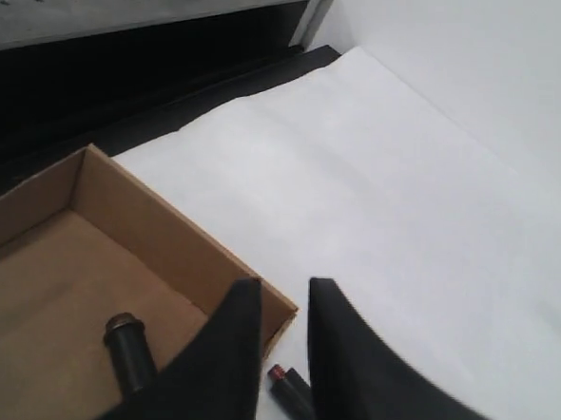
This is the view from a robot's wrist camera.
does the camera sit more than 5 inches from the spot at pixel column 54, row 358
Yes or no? Yes.
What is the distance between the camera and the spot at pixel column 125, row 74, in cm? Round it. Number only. 35
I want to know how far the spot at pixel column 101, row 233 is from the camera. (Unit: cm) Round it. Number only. 27
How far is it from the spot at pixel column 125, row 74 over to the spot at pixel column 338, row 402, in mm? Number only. 332
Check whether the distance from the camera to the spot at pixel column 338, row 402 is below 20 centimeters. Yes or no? Yes.
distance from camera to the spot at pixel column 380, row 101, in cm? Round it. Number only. 55
